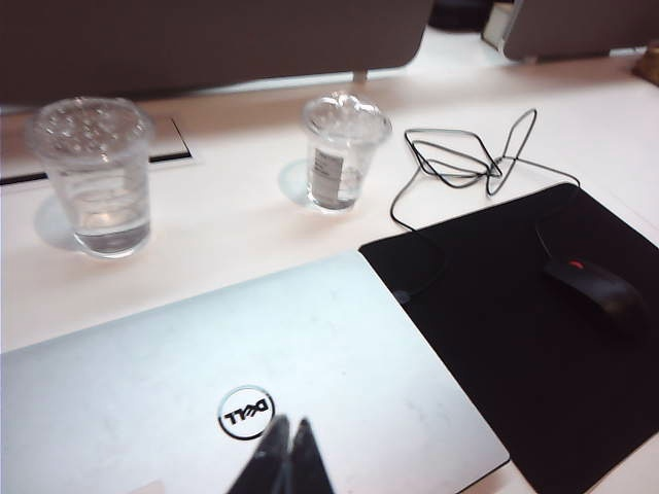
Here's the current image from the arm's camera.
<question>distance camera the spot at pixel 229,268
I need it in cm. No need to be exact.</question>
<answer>~46 cm</answer>
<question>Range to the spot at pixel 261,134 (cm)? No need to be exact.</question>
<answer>~63 cm</answer>
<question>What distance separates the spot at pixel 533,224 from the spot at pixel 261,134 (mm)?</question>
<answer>~372 mm</answer>
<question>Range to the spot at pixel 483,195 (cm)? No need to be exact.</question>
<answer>~61 cm</answer>
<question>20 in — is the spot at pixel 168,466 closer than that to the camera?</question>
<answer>yes</answer>
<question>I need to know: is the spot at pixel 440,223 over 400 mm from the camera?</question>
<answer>yes</answer>
